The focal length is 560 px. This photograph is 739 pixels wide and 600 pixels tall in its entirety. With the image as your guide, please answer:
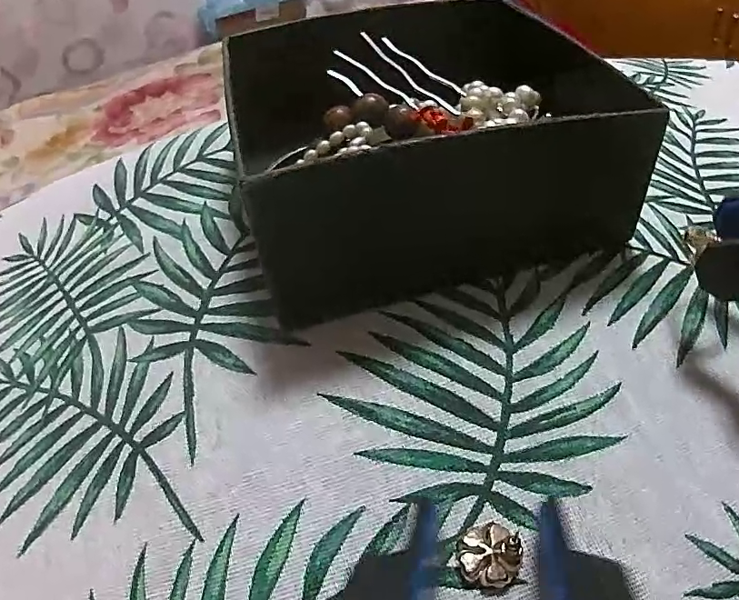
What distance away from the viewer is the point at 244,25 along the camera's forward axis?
5.361 ft

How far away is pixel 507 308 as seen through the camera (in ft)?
0.558

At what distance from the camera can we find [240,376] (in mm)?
162

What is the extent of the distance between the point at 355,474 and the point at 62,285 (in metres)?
0.149

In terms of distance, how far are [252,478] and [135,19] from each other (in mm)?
2021

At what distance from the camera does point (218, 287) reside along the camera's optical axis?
0.190 metres

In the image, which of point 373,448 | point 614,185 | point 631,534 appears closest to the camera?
point 631,534

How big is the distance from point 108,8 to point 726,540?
210.5 cm

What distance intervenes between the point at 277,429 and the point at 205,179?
137mm

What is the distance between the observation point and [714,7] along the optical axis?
3.712 feet

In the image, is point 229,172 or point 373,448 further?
point 229,172

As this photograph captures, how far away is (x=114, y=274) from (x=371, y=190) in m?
0.120

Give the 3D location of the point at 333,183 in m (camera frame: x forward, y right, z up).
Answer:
(0.137, -0.010, 0.029)

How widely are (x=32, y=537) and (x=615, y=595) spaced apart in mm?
153

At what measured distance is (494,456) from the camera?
13.5cm

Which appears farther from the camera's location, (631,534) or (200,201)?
(200,201)

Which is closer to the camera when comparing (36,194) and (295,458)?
(295,458)

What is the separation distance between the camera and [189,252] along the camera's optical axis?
206 millimetres

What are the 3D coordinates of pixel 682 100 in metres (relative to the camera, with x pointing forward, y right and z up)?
(0.274, 0.173, 0.123)

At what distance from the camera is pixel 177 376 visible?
0.165 meters

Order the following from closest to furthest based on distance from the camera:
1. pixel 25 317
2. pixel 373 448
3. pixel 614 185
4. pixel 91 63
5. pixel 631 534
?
pixel 631 534 → pixel 373 448 → pixel 614 185 → pixel 25 317 → pixel 91 63

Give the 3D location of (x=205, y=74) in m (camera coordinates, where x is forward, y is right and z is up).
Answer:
(1.088, -0.362, 0.478)

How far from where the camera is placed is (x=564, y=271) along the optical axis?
18.0cm
